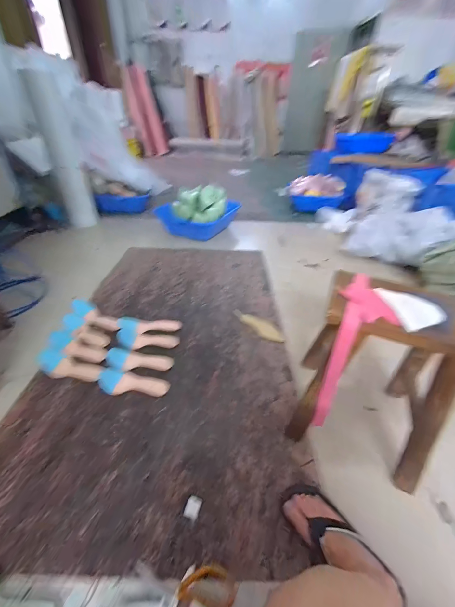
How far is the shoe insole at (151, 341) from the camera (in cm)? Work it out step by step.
Edges: (115, 337), (179, 343)
Physical size ≈ 24.8 cm
Size in pixels = √((179 − 115)² + (343 − 337)²) = 64 px
Focal length ≈ 250 px
Distance = focal length × physical size ÷ size in pixels = 250 × 24.8 ÷ 64 = 96.9 cm
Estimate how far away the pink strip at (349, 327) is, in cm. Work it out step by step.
Edges: (395, 315), (312, 423)
Physical size ≈ 30.4 cm
Size in pixels = √((395 − 312)² + (423 − 315)²) = 136 px
Distance = focal length × physical size ÷ size in pixels = 250 × 30.4 ÷ 136 = 55.9 cm
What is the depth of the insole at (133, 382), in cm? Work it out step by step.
Edges: (97, 378), (166, 393)
Physical size ≈ 23.0 cm
Size in pixels = √((166 − 97)² + (393 − 378)²) = 71 px
Distance = focal length × physical size ÷ size in pixels = 250 × 23.0 ÷ 71 = 81.0 cm
